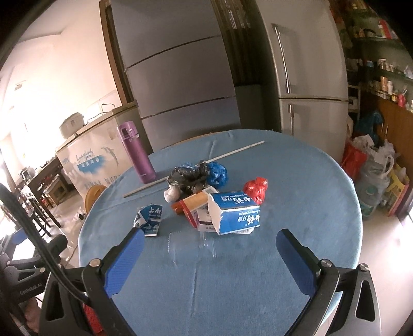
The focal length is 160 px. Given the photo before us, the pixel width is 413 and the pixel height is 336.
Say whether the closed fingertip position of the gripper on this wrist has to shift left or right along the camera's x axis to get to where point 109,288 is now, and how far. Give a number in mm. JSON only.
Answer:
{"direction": "left", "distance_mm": 50}

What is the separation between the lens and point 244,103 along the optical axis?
49.90 inches

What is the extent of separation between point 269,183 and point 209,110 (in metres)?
0.564

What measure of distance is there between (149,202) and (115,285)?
1.327ft

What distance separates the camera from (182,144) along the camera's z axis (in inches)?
29.76

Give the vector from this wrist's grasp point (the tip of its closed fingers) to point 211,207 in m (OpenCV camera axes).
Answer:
(0.006, 0.007, 0.143)

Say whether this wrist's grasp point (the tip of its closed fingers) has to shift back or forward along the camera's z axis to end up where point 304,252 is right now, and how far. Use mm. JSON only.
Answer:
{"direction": "back", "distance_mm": 56}

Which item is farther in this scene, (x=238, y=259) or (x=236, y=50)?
(x=236, y=50)

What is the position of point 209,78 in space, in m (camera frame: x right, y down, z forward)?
(0.010, -0.520, 0.673)

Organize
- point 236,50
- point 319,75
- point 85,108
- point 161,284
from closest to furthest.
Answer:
point 161,284 < point 319,75 < point 236,50 < point 85,108

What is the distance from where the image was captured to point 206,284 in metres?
0.230

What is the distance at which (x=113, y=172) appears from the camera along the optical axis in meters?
1.182

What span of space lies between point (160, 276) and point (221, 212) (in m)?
0.174

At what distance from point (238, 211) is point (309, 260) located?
0.193 meters

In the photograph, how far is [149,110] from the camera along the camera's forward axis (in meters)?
0.803

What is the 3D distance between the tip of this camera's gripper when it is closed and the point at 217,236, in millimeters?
192

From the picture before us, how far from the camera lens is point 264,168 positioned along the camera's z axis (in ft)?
1.488

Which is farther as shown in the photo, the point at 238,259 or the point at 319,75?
the point at 319,75

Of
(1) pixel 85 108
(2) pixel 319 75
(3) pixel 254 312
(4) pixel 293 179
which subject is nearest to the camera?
(3) pixel 254 312

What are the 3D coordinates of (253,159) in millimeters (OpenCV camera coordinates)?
(151, -76, 505)

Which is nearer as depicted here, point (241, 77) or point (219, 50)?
point (219, 50)

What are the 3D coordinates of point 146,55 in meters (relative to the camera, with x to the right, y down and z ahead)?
(-0.331, -0.679, 0.599)

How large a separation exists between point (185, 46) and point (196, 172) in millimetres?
685

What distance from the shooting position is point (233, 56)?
3.454ft

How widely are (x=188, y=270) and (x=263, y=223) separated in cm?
17.4

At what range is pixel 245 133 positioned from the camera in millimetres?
701

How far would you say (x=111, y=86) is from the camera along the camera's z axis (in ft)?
4.253
